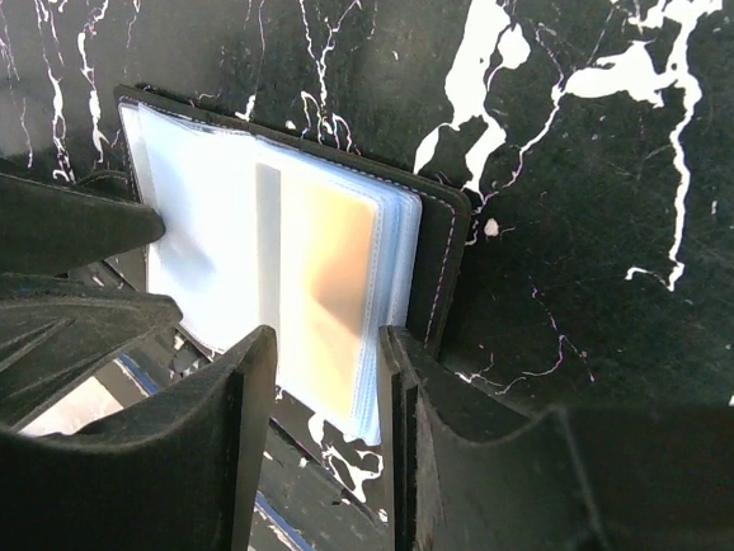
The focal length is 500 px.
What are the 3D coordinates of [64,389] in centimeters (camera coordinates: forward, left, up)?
(16.7, 10.4, -3.9)

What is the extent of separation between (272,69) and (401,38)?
0.155 ft

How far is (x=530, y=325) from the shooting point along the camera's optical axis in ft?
0.45

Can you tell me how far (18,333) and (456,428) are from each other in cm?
14.4

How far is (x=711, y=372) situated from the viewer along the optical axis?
11.4 centimetres

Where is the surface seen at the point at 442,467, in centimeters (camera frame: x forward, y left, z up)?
(6.3, -0.9, -2.4)

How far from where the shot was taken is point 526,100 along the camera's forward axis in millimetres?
115

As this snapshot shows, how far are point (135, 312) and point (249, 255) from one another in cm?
4.3

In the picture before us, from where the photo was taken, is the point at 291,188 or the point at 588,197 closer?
the point at 588,197

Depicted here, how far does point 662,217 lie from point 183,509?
10.7 centimetres

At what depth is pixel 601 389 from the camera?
0.431 ft

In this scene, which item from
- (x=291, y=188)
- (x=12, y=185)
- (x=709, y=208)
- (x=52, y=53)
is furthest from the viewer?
(x=52, y=53)

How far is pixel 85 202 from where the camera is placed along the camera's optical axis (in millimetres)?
193

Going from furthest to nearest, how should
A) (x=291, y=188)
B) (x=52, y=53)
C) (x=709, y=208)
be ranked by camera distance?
(x=52, y=53) → (x=291, y=188) → (x=709, y=208)

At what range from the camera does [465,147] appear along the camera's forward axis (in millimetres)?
128

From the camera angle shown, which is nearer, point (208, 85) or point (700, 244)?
point (700, 244)

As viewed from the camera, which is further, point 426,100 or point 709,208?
point 426,100

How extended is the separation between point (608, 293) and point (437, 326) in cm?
4.6

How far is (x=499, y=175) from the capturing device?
12.5 centimetres

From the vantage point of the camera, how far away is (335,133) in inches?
5.88

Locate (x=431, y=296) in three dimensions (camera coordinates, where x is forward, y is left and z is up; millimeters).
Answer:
(141, -18, -6)

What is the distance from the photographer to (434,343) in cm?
14.8

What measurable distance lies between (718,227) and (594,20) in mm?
49
